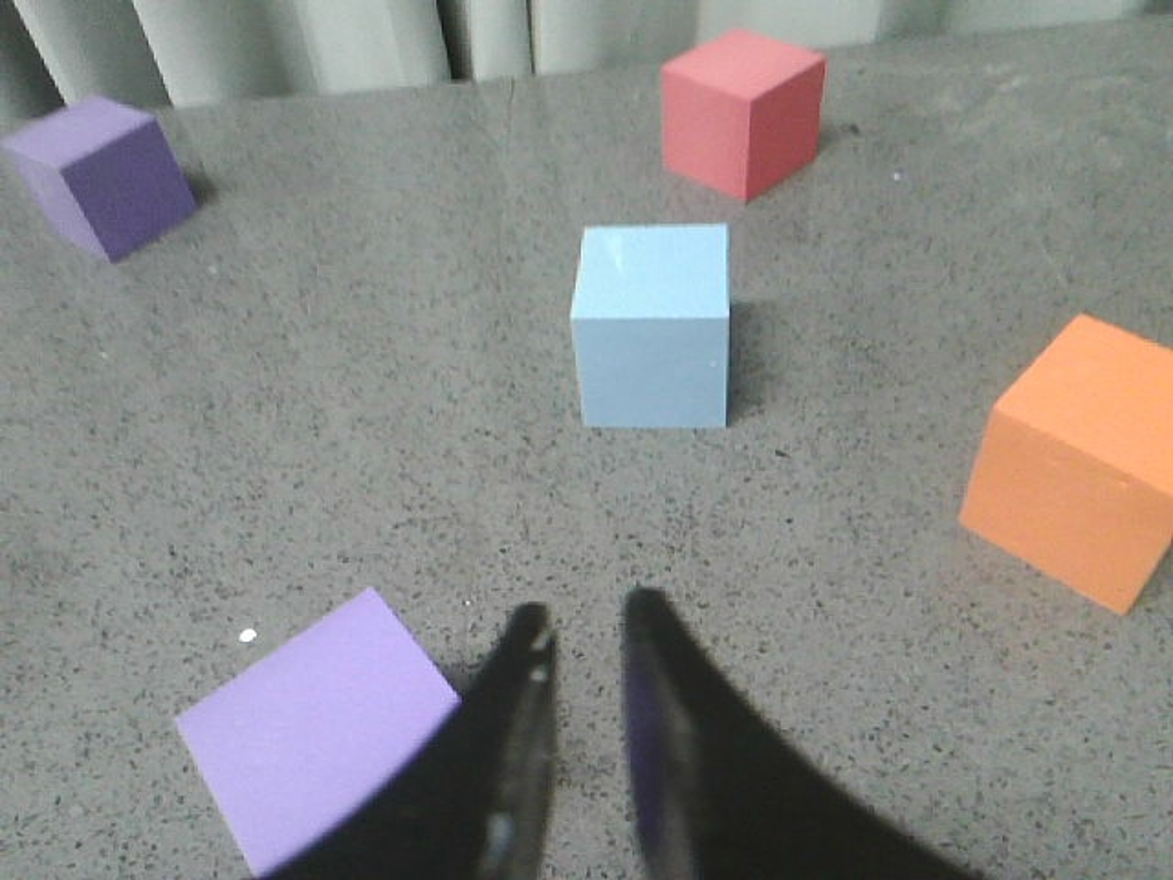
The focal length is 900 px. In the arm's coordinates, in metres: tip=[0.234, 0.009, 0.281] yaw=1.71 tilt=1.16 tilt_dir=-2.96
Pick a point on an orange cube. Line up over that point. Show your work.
Orange cube: at (1076, 459)
Going straight down, the gripper lands: below the picture
Gap right in the picture: about 0.133 m
Gap up in the picture: about 0.129 m
Picture right, in the arm's axes = (cos(yaw), sin(yaw)) = (cos(1.71), sin(1.71)) = (-0.139, 0.990)
Picture up, in the arm's axes = (-sin(yaw), cos(yaw)) = (-0.990, -0.139)
Move = gap right * picture right + gap up * picture up = 0.133 * (-0.139, 0.990) + 0.129 * (-0.990, -0.139) = (-0.146, 0.114) m
Goal = tip + move = (0.234, 0.009) + (-0.146, 0.114) = (0.088, 0.123) m
Distance to move = sqrt((-0.146)^2 + 0.114^2) = 0.185 m
Lined up already (within 0.02 m)? 0.185 >= 0.02, so no
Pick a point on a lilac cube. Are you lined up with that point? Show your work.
Lilac cube: at (316, 725)
Going straight down, the gripper lands: below the picture
Gap right in the picture: about -0.086 m
Gap up in the picture: about 0.052 m
Picture right, in the arm's axes = (cos(yaw), sin(yaw)) = (cos(1.71), sin(1.71)) = (-0.139, 0.990)
Picture up, in the arm's axes = (-sin(yaw), cos(yaw)) = (-0.990, -0.139)
Move = gap right * picture right + gap up * picture up = -0.086 * (-0.139, 0.990) + 0.052 * (-0.990, -0.139) = (-0.040, -0.092) m
Goal = tip + move = (0.234, 0.009) + (-0.040, -0.092) = (0.194, -0.083) m
Distance to move = sqrt((-0.040)^2 + (-0.092)^2) = 0.100 m
Lined up (within 0.02 m)? 0.100 >= 0.02, so no
